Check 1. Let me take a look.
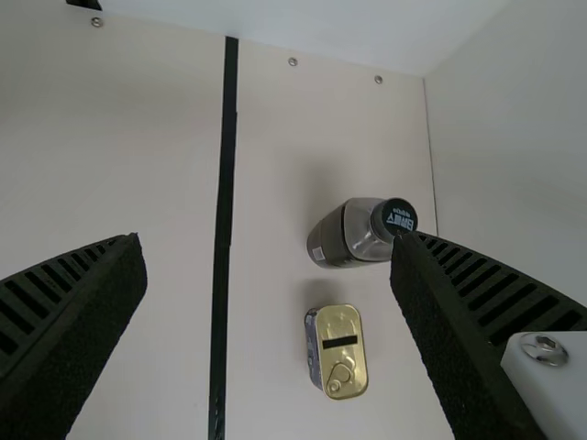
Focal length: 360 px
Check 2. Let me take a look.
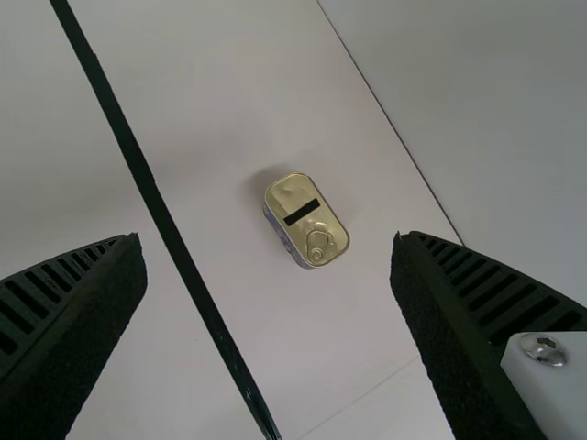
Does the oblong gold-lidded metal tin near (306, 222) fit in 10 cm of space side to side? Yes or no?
Yes.
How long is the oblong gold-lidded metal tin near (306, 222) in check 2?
Maybe 10.0 cm.
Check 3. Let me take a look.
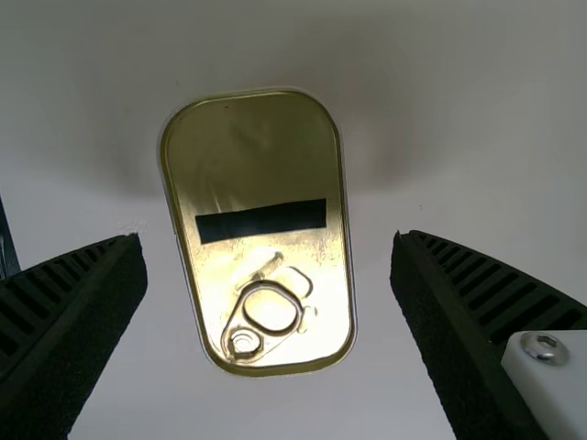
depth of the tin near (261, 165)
Looks like 11.4 cm.
